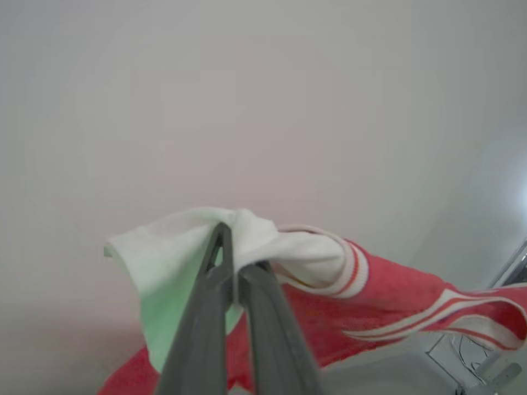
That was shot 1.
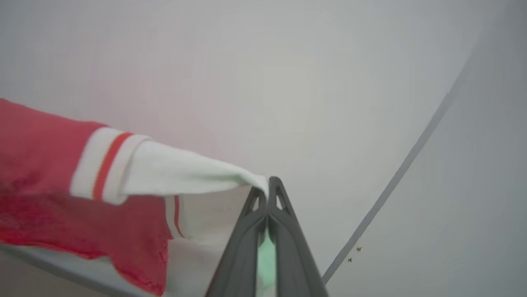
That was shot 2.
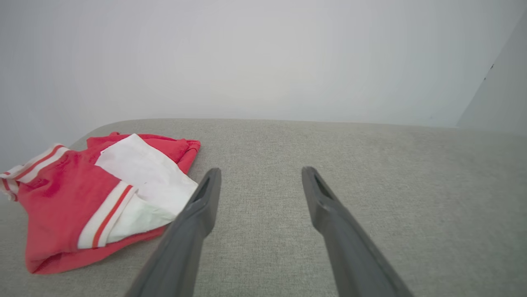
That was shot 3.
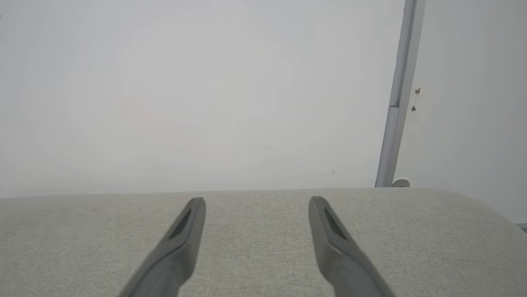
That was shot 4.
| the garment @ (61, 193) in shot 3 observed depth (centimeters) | 16.6 |
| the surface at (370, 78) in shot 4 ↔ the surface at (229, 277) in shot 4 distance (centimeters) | 46.1 |
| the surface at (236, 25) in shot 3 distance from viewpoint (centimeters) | 47.7 |
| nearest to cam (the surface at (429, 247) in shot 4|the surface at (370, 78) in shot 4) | surface at (429, 247) in shot 4 |
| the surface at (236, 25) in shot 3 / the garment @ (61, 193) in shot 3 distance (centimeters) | 46.0 |
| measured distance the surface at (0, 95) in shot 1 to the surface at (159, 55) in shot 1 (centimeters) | 14.3 |
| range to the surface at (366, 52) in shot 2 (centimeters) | 32.1 |
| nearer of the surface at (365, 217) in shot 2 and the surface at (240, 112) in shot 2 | surface at (240, 112) in shot 2 |
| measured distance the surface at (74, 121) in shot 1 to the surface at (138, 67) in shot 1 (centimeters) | 8.0 |
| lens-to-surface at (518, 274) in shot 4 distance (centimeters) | 26.9 |
